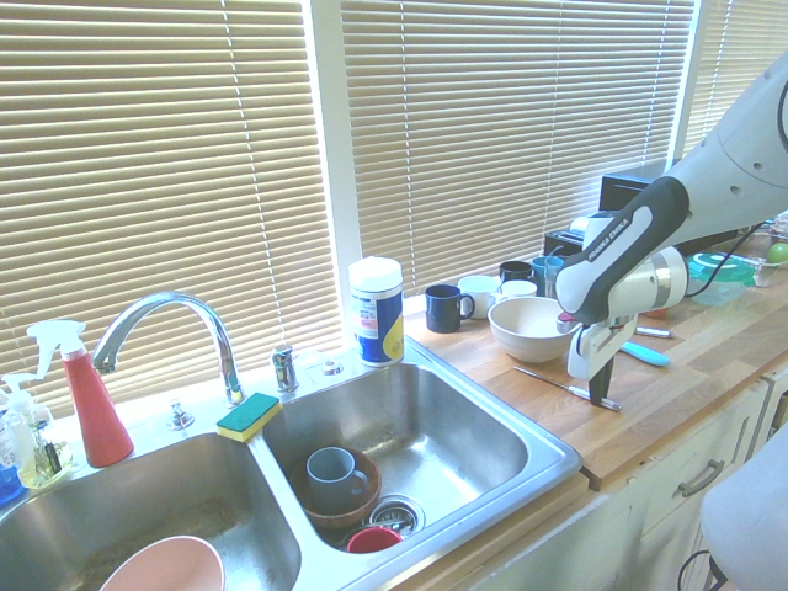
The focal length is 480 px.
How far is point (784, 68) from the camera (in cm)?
40.3
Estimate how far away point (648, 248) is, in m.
0.539
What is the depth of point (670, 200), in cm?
50.2
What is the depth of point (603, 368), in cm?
82.7
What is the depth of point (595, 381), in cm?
84.2
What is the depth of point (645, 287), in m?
0.641
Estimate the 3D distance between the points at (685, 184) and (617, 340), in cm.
38.9
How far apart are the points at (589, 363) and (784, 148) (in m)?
0.412
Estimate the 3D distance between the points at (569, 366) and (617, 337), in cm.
11.9
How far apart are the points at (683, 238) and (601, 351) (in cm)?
30.4
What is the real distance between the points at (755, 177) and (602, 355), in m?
0.399
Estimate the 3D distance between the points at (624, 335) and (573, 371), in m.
0.150
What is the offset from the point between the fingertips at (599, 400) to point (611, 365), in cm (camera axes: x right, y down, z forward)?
1.1, -6.8, -2.4
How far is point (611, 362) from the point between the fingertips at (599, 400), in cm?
7.8
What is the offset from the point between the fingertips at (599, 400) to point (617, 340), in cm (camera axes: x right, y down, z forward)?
1.1, -11.4, -4.9
